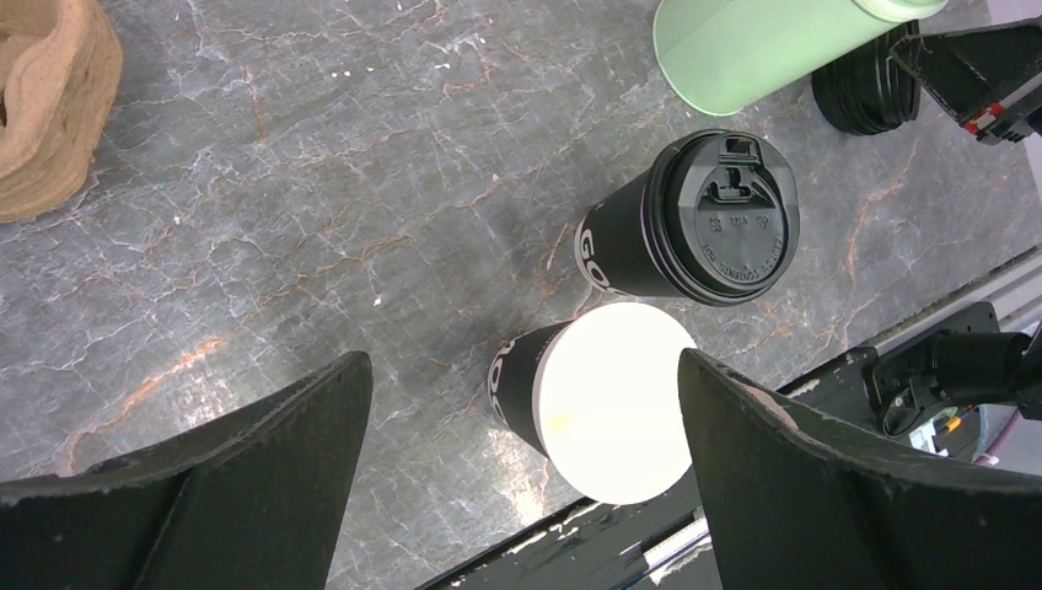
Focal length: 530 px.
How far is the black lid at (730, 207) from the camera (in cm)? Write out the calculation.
True size ≈ 8.3 cm
Edge pixels: (722, 132), (740, 301)
Size in pixels = √((740 − 722)² + (301 − 132)²) = 170 px
Distance from the camera = focal length × true size / size in pixels = 530 × 8.3 / 170 = 25.9 cm
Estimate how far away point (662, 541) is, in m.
0.365
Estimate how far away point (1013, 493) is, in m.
0.046
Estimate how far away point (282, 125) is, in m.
0.289
